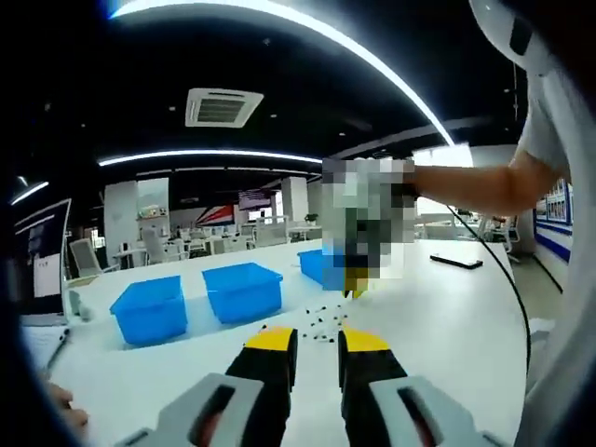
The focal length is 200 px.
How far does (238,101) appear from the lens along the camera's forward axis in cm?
184.8

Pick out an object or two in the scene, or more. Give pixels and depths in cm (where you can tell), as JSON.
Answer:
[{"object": "laptop", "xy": [36, 266]}, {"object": "bins", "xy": [152, 307], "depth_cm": 18.7}, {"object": "phone", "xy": [456, 263], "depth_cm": 42.4}, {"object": "resistors", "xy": [322, 321], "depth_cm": 25.7}]

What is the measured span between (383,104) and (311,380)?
3.500m

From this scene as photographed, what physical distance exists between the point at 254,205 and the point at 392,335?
3.470 meters

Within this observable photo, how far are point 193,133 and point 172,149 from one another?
685 mm

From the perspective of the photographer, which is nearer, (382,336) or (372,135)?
(382,336)

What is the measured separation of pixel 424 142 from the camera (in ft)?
12.055

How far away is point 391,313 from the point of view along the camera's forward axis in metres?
0.255

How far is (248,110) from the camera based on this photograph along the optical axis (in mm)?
2112

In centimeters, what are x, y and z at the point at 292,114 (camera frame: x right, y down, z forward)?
(-30.8, -204.2, 263.4)

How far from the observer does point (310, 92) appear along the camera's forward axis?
2.117 metres

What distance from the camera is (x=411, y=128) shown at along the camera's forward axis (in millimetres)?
3234

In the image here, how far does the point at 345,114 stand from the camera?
2.784m

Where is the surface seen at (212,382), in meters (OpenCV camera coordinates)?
(-0.035, 0.049, 0.049)

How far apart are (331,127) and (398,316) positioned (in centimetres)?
379.5

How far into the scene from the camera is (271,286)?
296 millimetres

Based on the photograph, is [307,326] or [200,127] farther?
[200,127]

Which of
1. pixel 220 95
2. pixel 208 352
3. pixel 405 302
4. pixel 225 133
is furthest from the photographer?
pixel 225 133
